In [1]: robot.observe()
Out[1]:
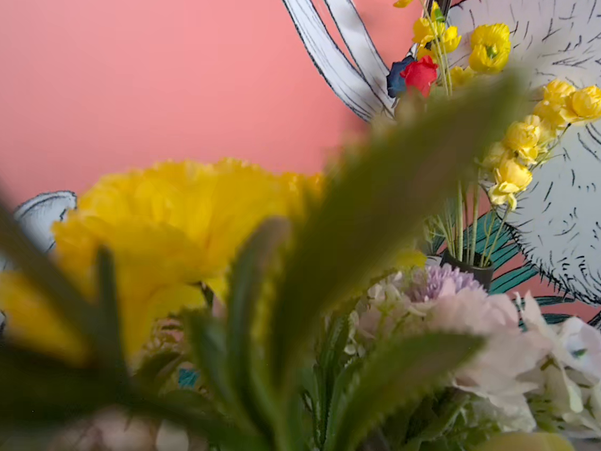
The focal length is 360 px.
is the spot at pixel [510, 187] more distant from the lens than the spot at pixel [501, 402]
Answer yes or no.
Yes

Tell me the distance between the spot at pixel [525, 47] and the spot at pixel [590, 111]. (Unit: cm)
Approximately 19.2 cm

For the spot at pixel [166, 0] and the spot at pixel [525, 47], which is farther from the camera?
The spot at pixel [525, 47]

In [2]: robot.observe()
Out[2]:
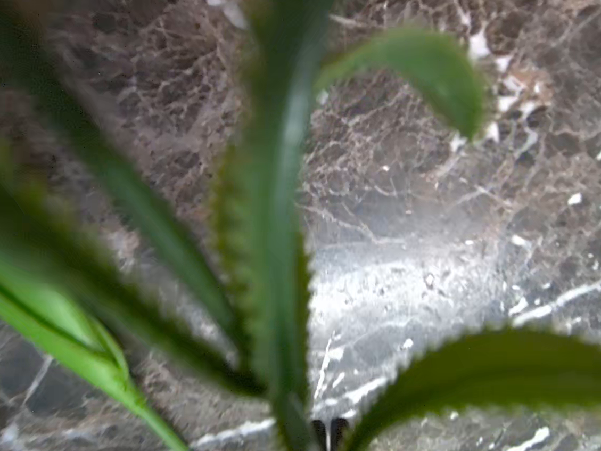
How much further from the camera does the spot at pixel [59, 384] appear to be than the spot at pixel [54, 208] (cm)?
Approximately 2.1 cm

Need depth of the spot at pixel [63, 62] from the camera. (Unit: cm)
Approximately 11.7 cm

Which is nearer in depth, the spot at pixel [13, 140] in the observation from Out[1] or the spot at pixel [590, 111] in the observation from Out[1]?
The spot at pixel [13, 140] in the observation from Out[1]

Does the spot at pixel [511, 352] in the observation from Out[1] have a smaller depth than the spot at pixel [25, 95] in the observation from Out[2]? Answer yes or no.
No

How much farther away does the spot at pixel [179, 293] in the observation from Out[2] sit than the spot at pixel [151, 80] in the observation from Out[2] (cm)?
Approximately 2.2 cm

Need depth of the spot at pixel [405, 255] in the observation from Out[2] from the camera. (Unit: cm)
Approximately 14.8 cm

